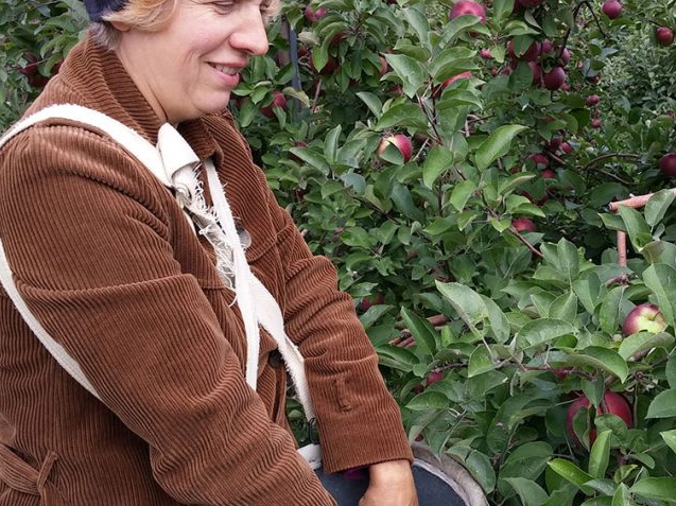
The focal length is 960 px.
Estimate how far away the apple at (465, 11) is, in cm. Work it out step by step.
Opposite edges: (450, 10), (486, 13)
True span ≈ 6.4 cm
Apparent span = √((486 - 450)² + (13 - 10)²) = 36 px
Distance from the camera = focal length · true span / apparent span = 960 · 6.4 / 36 = 170.7 cm
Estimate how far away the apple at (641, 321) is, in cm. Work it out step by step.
Opposite edges: (621, 326), (667, 326)
True span ≈ 5.6 cm
Apparent span = 667 - 621 = 46 px
Distance from the camera = focal length · true span / apparent span = 960 · 5.6 / 46 = 116.9 cm
